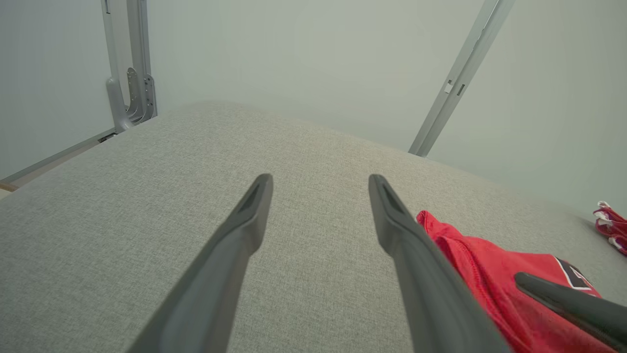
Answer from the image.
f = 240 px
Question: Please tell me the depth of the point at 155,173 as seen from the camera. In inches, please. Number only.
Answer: 10.5

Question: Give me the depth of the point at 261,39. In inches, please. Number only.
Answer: 25.9

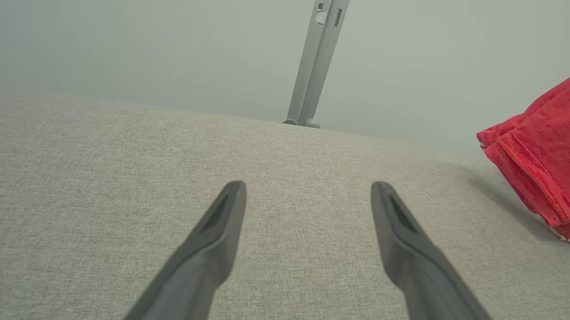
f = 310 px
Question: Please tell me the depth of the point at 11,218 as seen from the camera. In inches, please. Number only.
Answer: 7.8

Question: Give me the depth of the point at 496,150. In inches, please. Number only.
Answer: 15.1

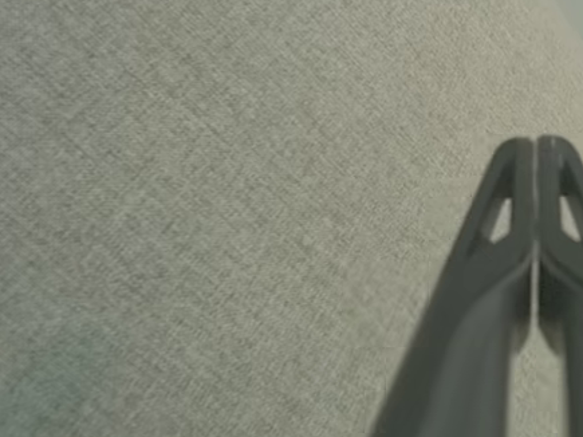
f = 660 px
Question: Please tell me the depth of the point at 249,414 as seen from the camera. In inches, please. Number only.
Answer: 7.1

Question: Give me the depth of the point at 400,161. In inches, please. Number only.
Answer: 9.1

